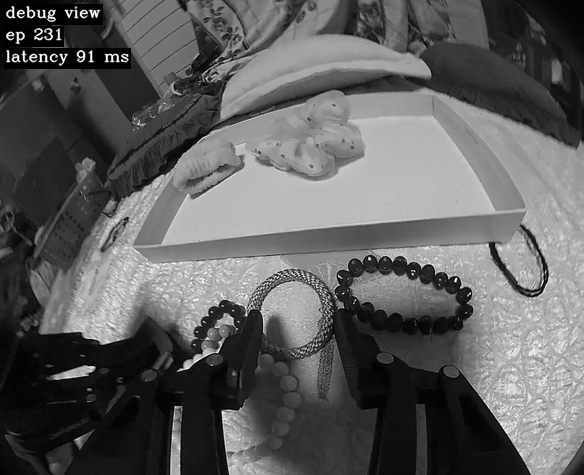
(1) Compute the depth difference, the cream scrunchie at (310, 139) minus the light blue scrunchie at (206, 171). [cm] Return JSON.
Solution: {"result_cm": -5.1}
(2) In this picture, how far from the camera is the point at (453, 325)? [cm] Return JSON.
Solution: {"result_cm": 9.8}
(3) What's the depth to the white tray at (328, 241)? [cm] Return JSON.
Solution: {"result_cm": 13.8}
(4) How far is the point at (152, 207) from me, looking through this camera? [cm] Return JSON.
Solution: {"result_cm": 21.8}
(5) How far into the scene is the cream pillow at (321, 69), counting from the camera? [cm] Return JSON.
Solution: {"result_cm": 25.9}
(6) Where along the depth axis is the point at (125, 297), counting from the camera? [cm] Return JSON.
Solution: {"result_cm": 20.5}
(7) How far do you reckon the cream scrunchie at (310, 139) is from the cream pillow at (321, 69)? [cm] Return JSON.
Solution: {"result_cm": 20.8}
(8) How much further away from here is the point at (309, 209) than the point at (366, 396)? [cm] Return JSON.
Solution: {"result_cm": 11.3}
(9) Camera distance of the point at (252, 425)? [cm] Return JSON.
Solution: {"result_cm": 10.4}
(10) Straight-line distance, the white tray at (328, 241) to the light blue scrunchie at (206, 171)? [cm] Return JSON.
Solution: {"result_cm": 17.9}
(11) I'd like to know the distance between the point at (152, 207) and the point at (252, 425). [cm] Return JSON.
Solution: {"result_cm": 23.9}
